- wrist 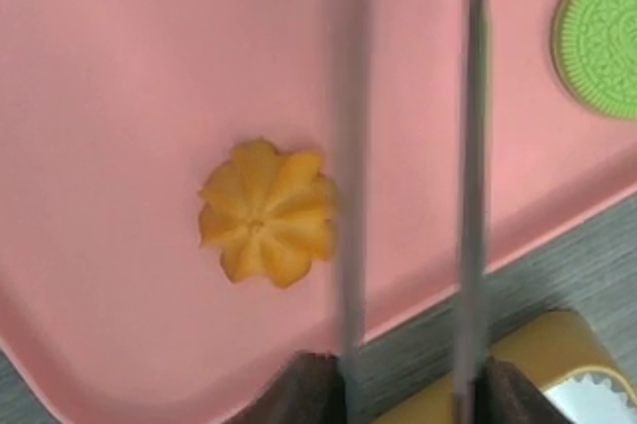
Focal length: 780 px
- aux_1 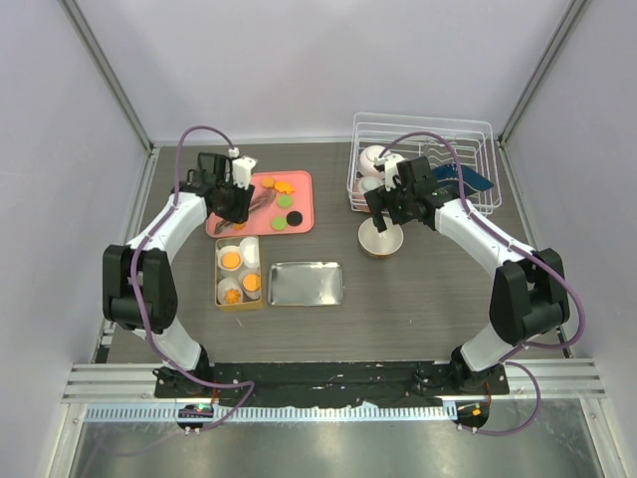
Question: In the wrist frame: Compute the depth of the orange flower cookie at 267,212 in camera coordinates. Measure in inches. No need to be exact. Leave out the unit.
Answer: 9

